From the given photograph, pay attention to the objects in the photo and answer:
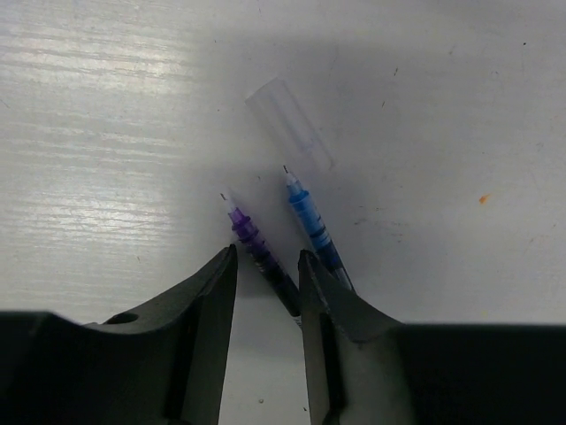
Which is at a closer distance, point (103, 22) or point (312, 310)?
point (312, 310)

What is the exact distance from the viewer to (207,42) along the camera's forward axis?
0.123 metres

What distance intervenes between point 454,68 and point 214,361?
0.141 meters

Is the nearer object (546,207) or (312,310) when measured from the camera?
(312,310)

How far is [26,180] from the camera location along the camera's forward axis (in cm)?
13.0

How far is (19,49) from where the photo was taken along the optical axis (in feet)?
0.380

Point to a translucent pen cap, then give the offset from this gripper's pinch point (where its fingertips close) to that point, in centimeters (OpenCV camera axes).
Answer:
(289, 125), offset (0.9, -5.3, -1.3)

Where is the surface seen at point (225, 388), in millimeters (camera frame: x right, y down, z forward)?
(-29, 89, 177)

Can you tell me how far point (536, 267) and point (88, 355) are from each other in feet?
0.685

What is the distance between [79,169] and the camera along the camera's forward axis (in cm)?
13.1

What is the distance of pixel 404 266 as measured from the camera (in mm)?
167

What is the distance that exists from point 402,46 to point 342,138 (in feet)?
0.136

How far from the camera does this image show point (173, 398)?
7.0 cm

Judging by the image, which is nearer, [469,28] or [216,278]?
[216,278]

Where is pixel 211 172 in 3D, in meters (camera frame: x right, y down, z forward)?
(-0.028, -0.017, 0.139)

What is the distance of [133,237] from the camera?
14.3cm

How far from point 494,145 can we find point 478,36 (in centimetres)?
4.6

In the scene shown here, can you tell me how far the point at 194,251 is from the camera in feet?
0.489
